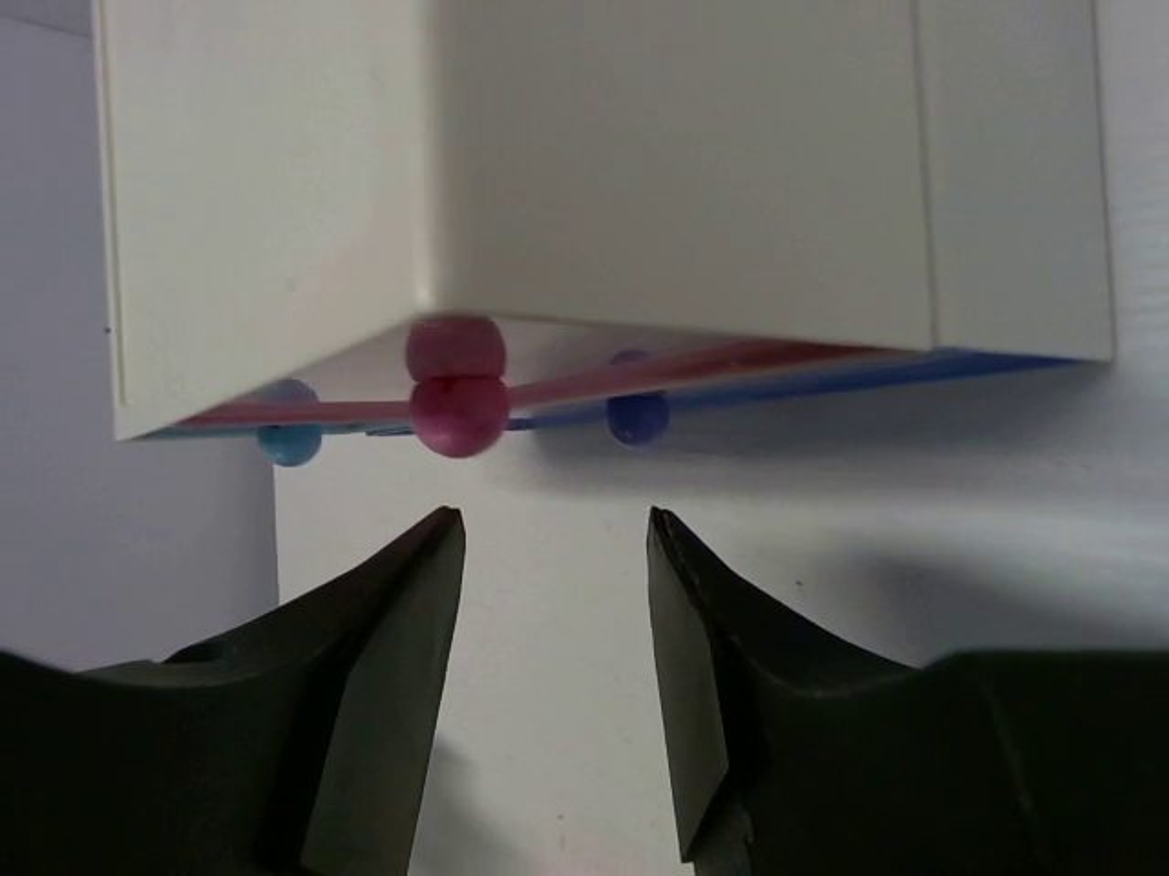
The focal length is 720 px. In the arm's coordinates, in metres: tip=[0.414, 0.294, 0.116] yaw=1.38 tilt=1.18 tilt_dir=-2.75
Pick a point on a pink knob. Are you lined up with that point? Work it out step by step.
Pink knob: at (459, 411)
Where the gripper would land, going straight down: (831, 506)
Offset right in the image ≈ 0.007 m (measured parallel to the ground, though from here the point appears left of the landing spot)
Offset up in the image ≈ 0.024 m
Image right, in the arm's axes = (cos(yaw), sin(yaw)) = (cos(1.38), sin(1.38)) = (0.190, 0.982)
Image up, in the arm's axes = (-sin(yaw), cos(yaw)) = (-0.982, 0.190)
Move = offset right × image right + offset up × image up = 0.007 × (0.190, 0.982) + 0.024 × (-0.982, 0.190) = (-0.022, 0.011) m
New position = tip + move = (0.414, 0.294) + (-0.022, 0.011) = (0.392, 0.305) m
Distance to move = √((-0.022)² + 0.011²) = 0.025 m
Lined up (within 0.02 m)? 0.025 ≥ 0.02, so no
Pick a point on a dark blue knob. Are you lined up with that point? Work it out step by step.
Dark blue knob: at (634, 417)
Where the gripper would land, going straight down: (831, 506)
Offset right in the image ≈ -0.035 m
Offset up in the image ≈ 0.026 m
Image right, in the arm's axes = (cos(yaw), sin(yaw)) = (cos(1.38), sin(1.38)) = (0.190, 0.982)
Image up, in the arm's axes = (-sin(yaw), cos(yaw)) = (-0.982, 0.190)
Move = offset right × image right + offset up × image up = -0.035 × (0.190, 0.982) + 0.026 × (-0.982, 0.190) = (-0.032, -0.029) m
New position = tip + move = (0.414, 0.294) + (-0.032, -0.029) = (0.382, 0.265) m
Distance to move = √((-0.032)² + (-0.029)²) = 0.043 m
Lined up (within 0.02 m)? 0.043 ≥ 0.02, so no
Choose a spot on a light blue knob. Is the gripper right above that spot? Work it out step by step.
Light blue knob: at (289, 440)
Where the gripper would land, going straight down: (831, 506)
Offset right in the image ≈ -0.107 m
Offset up in the image ≈ 0.018 m
Image right, in the arm's axes = (cos(yaw), sin(yaw)) = (cos(1.38), sin(1.38)) = (0.190, 0.982)
Image up, in the arm's axes = (-sin(yaw), cos(yaw)) = (-0.982, 0.190)
Move = offset right × image right + offset up × image up = -0.107 × (0.190, 0.982) + 0.018 × (-0.982, 0.190) = (-0.038, -0.102) m
New position = tip + move = (0.414, 0.294) + (-0.038, -0.102) = (0.376, 0.192) m
Distance to move = √((-0.038)² + (-0.102)²) = 0.109 m
Lined up (within 0.02 m)? 0.109 ≥ 0.02, so no
